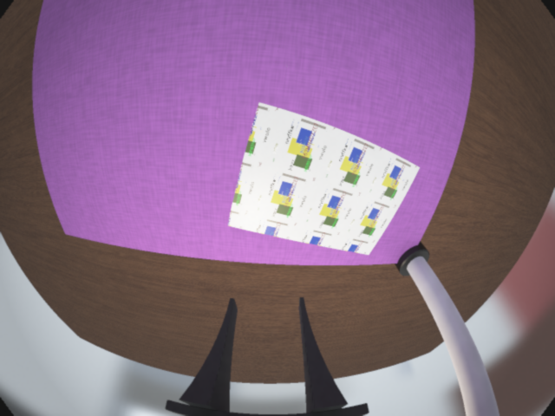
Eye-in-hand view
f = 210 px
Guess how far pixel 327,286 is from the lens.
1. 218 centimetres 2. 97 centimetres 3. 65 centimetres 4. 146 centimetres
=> 4.
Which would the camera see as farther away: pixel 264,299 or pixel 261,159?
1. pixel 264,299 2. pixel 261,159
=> 1.
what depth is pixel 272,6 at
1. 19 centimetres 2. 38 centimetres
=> 1.
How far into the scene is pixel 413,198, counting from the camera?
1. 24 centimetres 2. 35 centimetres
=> 2.
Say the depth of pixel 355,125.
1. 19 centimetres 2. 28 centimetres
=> 2.
